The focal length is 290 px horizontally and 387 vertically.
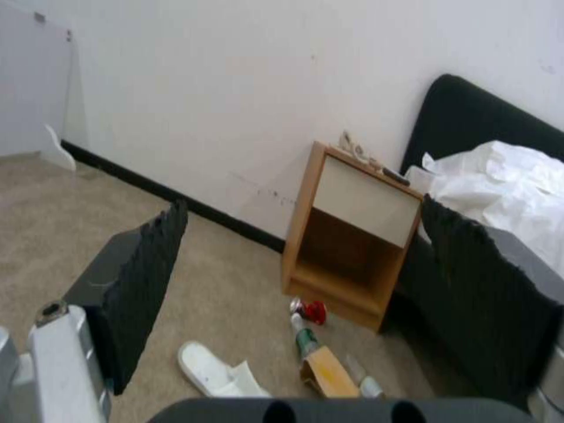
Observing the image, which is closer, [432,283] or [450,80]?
[432,283]

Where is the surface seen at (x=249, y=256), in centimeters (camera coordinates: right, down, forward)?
(-14.2, 14.6, 120.7)

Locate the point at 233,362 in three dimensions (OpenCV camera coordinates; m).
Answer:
(-0.124, 0.286, 0.713)

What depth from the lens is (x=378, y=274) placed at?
1.188 meters

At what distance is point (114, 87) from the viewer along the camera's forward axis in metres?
1.245

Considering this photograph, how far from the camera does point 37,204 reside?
2.983 ft

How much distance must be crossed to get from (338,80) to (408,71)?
30.5cm

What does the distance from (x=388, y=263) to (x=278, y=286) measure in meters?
0.444

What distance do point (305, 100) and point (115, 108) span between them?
2.766ft

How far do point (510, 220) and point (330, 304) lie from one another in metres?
0.610

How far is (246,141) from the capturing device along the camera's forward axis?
129.3 centimetres

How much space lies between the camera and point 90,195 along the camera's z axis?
42.57 inches

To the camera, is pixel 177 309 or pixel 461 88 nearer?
pixel 177 309

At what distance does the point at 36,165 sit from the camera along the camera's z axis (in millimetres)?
1097

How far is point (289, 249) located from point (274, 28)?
0.708 metres

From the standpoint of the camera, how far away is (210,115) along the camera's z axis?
127.2 cm

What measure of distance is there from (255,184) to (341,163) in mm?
467

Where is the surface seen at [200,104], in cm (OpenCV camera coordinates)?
(-36.5, -35.3, 126.4)

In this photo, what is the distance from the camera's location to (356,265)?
1353mm

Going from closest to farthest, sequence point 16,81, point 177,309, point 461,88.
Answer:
point 177,309 → point 16,81 → point 461,88

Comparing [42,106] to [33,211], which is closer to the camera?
[33,211]

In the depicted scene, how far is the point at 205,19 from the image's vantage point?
1.208 metres

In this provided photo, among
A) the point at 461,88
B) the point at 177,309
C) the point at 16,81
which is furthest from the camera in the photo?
the point at 461,88
